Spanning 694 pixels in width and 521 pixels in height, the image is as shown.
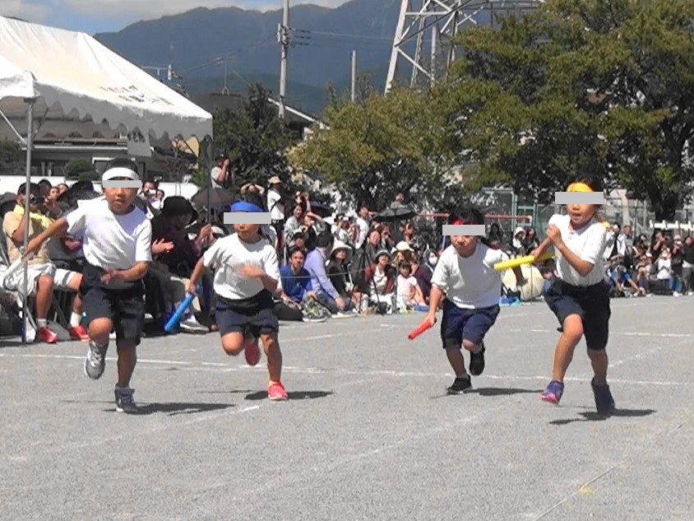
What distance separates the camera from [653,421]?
34.4ft

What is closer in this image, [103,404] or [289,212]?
[103,404]

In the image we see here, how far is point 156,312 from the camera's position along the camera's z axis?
1800 centimetres

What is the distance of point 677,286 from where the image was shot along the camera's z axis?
38438 mm

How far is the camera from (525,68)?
48.7m

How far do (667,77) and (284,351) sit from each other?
33.9 meters

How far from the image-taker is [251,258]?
1138 centimetres

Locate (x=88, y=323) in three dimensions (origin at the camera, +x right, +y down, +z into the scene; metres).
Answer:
(-1.92, 0.47, 10.77)

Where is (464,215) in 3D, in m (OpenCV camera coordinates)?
(0.97, -0.37, 11.98)

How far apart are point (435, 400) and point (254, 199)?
7.12m

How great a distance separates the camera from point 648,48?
47312 millimetres

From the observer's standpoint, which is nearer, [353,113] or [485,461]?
[485,461]

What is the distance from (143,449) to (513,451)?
231 centimetres

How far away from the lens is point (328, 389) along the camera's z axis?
12367mm

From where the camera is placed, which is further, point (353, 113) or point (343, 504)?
point (353, 113)

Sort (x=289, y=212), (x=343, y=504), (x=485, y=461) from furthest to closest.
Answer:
(x=289, y=212)
(x=485, y=461)
(x=343, y=504)

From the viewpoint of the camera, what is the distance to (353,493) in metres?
7.64

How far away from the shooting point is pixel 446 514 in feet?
23.5

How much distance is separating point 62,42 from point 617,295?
19729 mm

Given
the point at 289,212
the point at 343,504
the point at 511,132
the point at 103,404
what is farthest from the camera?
the point at 511,132

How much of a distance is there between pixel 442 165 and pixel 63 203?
103 ft

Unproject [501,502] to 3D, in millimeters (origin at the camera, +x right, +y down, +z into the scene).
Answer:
(798, 1244, 7453)

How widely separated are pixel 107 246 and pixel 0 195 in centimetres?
1049
